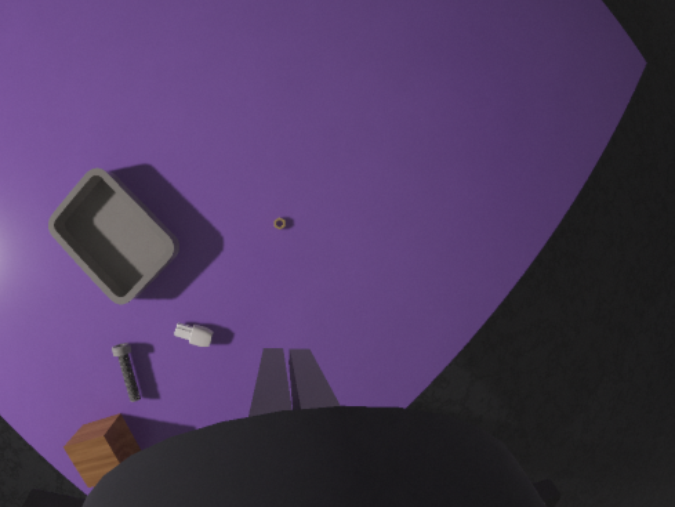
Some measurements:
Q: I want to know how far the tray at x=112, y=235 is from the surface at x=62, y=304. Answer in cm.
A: 9
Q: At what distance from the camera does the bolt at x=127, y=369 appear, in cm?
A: 33
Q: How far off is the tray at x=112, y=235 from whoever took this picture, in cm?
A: 33
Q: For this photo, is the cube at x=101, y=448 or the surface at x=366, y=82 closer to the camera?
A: cube at x=101, y=448
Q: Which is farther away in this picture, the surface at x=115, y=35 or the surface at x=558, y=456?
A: surface at x=558, y=456
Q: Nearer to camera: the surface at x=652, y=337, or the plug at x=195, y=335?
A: plug at x=195, y=335
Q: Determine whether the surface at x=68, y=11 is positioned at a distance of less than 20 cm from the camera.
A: nope
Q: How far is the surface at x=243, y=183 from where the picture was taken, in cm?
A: 36
